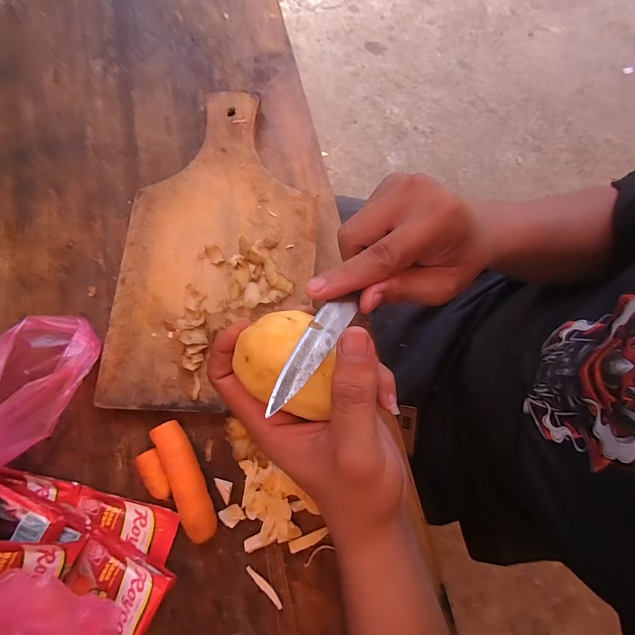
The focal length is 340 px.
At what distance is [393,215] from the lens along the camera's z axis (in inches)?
7.96

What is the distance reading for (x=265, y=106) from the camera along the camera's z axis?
339mm

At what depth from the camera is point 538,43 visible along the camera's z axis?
1.280m

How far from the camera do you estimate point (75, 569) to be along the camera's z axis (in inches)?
9.25

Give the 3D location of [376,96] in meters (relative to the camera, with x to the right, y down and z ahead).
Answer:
(0.223, -0.842, 1.281)

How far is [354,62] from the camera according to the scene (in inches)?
51.90

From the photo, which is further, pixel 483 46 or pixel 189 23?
pixel 483 46

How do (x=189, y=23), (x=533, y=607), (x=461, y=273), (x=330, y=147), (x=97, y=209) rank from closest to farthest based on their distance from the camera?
1. (x=461, y=273)
2. (x=97, y=209)
3. (x=189, y=23)
4. (x=533, y=607)
5. (x=330, y=147)

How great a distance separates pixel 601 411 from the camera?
0.226 meters

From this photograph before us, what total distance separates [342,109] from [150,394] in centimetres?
134.5

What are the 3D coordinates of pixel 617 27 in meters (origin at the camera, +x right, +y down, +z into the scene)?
(1.135, -1.096, 1.274)

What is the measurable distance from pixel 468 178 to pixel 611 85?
0.635 metres

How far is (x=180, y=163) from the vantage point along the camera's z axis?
32.6 centimetres

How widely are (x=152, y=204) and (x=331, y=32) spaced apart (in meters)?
1.491

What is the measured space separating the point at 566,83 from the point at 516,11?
37.4 centimetres

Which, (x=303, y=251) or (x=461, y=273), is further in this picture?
(x=303, y=251)

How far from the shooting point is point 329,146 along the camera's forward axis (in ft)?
4.137

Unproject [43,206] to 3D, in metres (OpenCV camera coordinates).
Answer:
(-0.254, -0.103, 0.312)

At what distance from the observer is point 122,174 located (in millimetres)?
323

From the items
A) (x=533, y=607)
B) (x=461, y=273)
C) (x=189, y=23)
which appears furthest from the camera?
(x=533, y=607)

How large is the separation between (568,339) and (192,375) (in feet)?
1.008

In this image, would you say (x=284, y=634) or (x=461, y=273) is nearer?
(x=461, y=273)

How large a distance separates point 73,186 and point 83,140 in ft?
0.169
